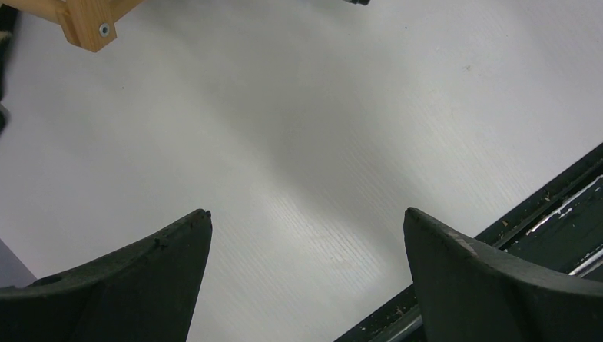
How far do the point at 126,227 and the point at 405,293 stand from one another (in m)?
0.306

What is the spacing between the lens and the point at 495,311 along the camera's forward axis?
76mm

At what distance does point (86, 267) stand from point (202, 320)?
0.316m

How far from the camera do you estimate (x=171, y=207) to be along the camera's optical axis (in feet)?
1.152

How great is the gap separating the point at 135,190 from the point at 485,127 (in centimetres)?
36.4

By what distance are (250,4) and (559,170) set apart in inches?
13.79

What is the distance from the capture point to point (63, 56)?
1.117ft

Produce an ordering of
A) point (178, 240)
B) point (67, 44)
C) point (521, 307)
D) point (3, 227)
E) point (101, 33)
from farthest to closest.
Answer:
1. point (3, 227)
2. point (67, 44)
3. point (101, 33)
4. point (178, 240)
5. point (521, 307)

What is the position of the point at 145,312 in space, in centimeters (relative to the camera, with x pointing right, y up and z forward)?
(-4.2, -3.8, 8.9)

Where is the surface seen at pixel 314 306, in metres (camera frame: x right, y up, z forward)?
(0.014, -0.145, 0.354)

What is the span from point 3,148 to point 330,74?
350 millimetres

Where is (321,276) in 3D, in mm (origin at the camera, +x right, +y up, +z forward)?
(21, -111, 350)

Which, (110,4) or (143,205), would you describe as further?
(143,205)

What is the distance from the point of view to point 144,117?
343 mm

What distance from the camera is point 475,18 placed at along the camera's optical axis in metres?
0.315

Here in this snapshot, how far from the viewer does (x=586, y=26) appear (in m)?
0.310

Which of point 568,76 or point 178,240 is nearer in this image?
point 178,240

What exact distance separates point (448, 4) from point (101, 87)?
355 mm

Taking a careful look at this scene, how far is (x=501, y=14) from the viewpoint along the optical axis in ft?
1.027

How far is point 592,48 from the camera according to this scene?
31.1 centimetres

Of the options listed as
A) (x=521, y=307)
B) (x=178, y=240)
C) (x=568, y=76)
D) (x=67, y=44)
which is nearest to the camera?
(x=521, y=307)

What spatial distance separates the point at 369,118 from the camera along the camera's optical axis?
0.330 metres

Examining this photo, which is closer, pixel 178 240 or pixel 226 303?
pixel 178 240
